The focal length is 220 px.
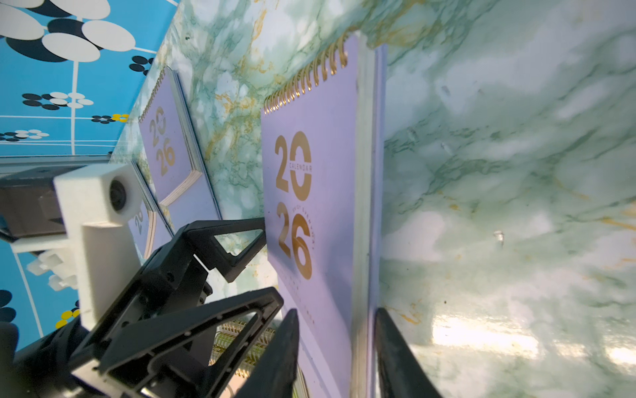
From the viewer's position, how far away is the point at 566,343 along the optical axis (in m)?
0.11

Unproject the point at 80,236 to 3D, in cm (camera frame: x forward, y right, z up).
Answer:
(12.6, -14.2, -2.2)

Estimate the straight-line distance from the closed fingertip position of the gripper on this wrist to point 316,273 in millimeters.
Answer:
27

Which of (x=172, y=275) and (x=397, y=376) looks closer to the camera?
(x=397, y=376)

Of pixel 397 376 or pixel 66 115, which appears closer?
pixel 397 376

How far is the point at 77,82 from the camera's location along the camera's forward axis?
1.265 ft

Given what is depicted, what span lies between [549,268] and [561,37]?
97mm

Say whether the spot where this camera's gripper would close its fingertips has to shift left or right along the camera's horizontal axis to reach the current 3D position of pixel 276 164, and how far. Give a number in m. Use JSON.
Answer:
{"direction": "left", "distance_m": 0.041}

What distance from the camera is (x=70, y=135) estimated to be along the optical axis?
19.48 inches

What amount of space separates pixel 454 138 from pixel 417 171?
25 mm

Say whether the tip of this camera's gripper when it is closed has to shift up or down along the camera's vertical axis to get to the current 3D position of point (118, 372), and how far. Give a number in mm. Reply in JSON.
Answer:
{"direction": "down", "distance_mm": 30}

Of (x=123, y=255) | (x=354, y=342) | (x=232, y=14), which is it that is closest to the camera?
(x=354, y=342)

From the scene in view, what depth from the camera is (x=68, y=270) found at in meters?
0.13

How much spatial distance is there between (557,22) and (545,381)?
16.1 centimetres

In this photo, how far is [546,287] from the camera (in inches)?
4.29

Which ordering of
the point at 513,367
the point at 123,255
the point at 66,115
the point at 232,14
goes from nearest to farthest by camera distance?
the point at 513,367
the point at 123,255
the point at 232,14
the point at 66,115

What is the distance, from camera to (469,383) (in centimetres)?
13.5

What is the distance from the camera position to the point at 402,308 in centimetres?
15.4

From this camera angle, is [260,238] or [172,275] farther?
[260,238]

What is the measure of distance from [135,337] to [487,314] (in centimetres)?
18.7

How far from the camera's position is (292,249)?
0.15 metres

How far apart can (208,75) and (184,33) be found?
0.07m

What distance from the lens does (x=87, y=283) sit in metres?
0.13

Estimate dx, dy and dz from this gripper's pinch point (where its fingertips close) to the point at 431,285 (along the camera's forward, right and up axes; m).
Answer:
(0.045, 0.063, -0.002)

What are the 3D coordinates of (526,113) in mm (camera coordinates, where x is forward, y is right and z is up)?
(104, 92, 36)

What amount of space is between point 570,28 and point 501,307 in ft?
0.41

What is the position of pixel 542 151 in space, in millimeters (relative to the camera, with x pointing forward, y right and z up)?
(103, 98, 19)
